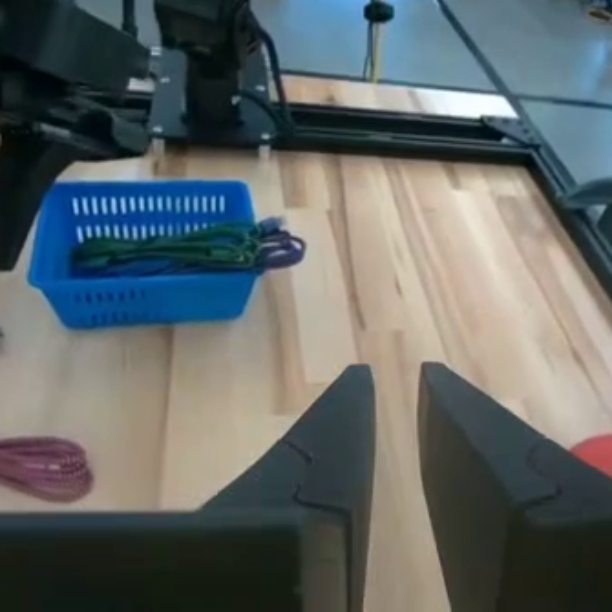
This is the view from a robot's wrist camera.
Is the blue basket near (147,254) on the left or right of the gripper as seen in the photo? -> Left.
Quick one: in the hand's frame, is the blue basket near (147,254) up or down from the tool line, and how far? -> Down 6.9 cm.
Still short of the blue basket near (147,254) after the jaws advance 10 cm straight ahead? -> Yes.
